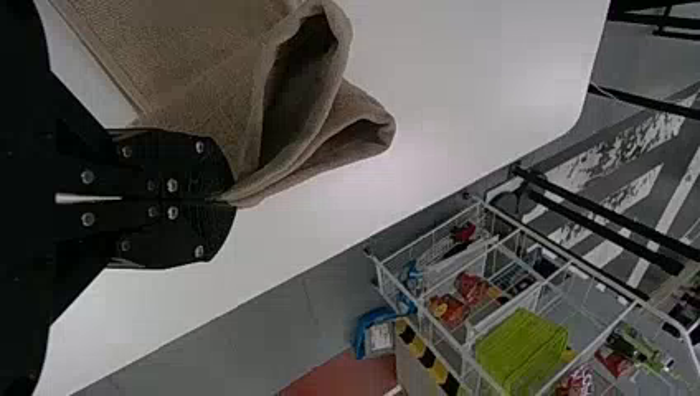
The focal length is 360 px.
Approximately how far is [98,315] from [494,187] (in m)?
2.16

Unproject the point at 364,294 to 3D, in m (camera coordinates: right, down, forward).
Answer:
(0.049, 0.559, 2.040)

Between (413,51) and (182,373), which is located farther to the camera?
(182,373)

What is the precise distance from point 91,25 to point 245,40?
0.12 meters

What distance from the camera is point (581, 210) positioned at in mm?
3168

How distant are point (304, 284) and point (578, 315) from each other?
1321mm

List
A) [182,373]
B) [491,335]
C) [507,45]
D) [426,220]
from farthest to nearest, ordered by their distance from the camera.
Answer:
[426,220]
[182,373]
[491,335]
[507,45]

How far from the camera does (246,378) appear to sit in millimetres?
1864

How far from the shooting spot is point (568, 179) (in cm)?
271.4

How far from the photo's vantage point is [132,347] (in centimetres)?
41.9

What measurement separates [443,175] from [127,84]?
0.43m

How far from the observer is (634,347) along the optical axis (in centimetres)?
138.8

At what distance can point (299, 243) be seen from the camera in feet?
1.58

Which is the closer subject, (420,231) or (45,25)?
(45,25)

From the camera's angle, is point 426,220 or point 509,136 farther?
point 426,220

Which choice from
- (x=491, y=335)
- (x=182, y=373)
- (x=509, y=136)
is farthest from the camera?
(x=182, y=373)

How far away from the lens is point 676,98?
3.06 meters

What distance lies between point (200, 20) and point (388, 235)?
1.66m

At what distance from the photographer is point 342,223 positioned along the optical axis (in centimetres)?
50.5

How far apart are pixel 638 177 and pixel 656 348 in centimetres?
282.5

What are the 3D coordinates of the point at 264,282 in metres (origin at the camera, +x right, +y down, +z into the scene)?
(-0.121, 0.116, 0.480)

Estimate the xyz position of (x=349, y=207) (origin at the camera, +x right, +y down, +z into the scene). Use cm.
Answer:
(-0.9, 1.5, 49.8)

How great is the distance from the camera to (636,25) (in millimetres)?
2218
